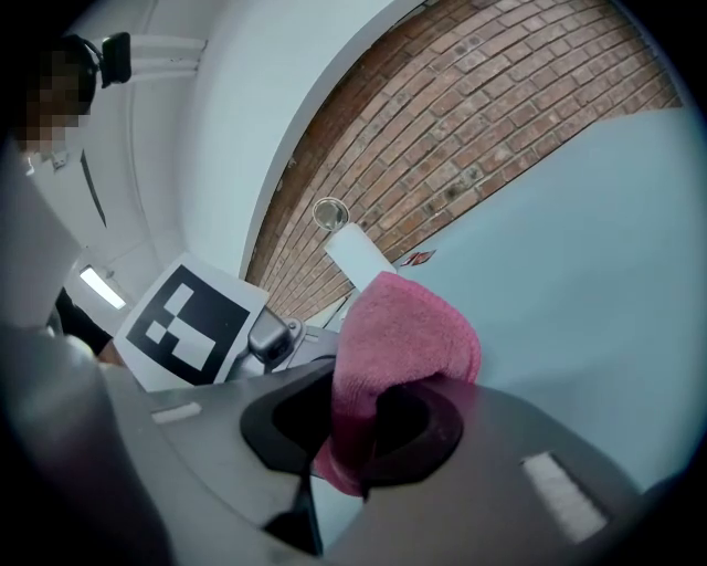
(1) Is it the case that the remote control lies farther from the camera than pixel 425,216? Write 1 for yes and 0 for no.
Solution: Remote control not found
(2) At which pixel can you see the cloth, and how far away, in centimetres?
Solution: 403,332, 8.7 centimeters
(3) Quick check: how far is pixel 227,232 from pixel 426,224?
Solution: 129.7 centimeters
